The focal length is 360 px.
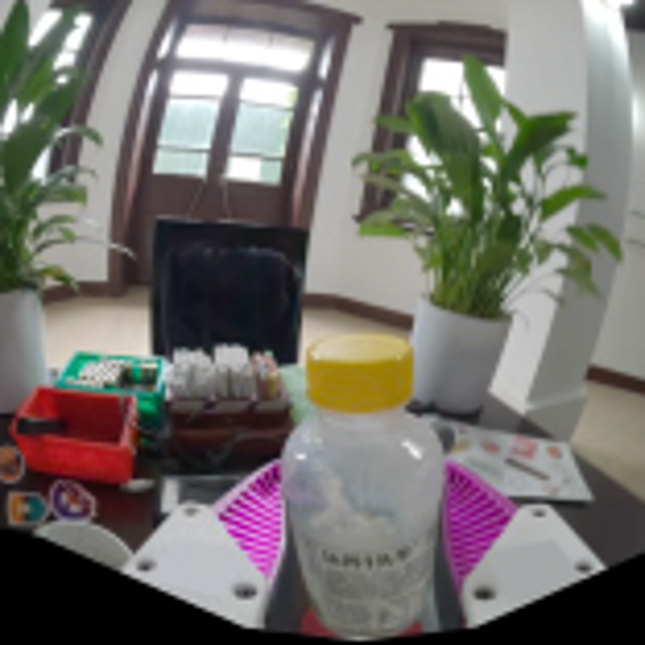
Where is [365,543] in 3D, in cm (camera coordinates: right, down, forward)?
(1.2, 7.0, 9.8)

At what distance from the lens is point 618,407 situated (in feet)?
6.434

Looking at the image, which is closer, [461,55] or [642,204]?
[642,204]

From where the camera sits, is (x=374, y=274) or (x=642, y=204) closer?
(x=642, y=204)

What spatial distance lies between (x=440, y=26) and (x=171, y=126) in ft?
8.810

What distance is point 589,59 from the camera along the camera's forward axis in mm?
754

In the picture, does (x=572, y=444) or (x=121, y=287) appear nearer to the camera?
(x=572, y=444)

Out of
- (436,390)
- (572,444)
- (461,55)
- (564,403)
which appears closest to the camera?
(436,390)

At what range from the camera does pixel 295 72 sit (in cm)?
292.1

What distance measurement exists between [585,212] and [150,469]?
1.355 metres

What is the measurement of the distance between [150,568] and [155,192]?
3.598 meters

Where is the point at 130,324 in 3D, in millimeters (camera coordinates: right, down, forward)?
(-1447, 23, 2435)

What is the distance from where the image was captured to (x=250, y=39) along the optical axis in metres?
2.670

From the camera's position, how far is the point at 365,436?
0.344 ft

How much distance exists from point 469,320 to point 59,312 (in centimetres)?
308.3

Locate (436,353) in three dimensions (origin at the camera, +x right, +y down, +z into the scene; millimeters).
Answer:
(166, 46, 513)

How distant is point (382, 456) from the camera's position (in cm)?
10.1

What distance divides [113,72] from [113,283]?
1968 millimetres

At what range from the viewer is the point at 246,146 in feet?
10.239

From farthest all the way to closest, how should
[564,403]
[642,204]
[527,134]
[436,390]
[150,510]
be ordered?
[642,204]
[564,403]
[436,390]
[527,134]
[150,510]

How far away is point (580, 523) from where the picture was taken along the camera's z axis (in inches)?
11.24

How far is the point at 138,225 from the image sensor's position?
10.165 feet

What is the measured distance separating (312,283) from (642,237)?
3.073 meters
